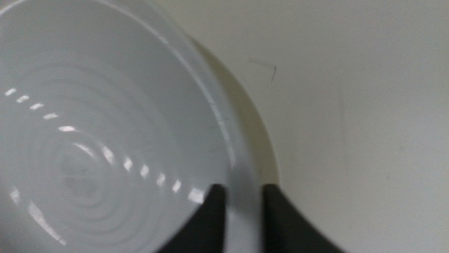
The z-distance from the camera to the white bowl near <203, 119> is 0.140 m.
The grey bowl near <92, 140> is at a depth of 0.153 m.
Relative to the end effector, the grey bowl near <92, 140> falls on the left.
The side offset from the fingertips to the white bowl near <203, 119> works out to 0.016 m to the left.
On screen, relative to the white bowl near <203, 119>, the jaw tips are lower.
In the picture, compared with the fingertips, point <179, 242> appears lower.
